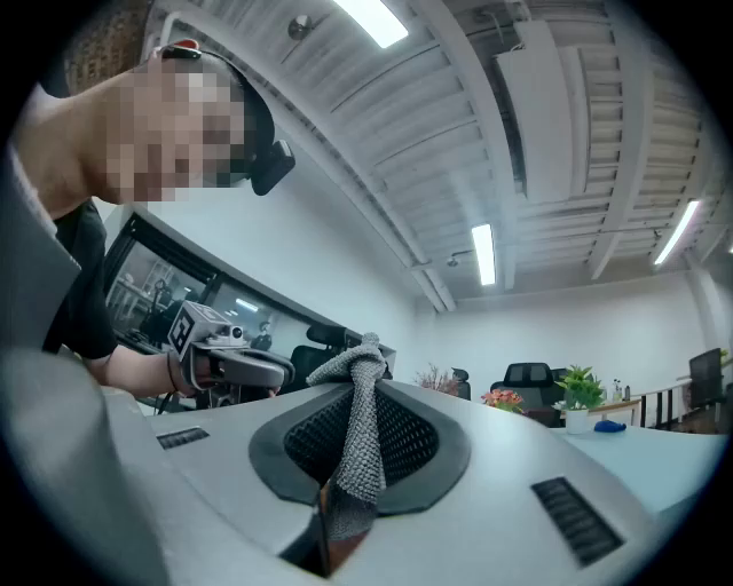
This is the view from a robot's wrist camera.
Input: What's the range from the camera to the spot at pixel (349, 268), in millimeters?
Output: 2524 mm
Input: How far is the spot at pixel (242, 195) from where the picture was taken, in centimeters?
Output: 136.5 cm
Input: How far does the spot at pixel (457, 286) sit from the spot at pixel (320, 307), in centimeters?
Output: 346.9 cm
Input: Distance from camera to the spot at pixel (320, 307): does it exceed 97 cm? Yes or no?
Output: Yes
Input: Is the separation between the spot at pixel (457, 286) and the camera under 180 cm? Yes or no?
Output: No
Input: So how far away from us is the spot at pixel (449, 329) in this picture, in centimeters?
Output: 372.2 cm
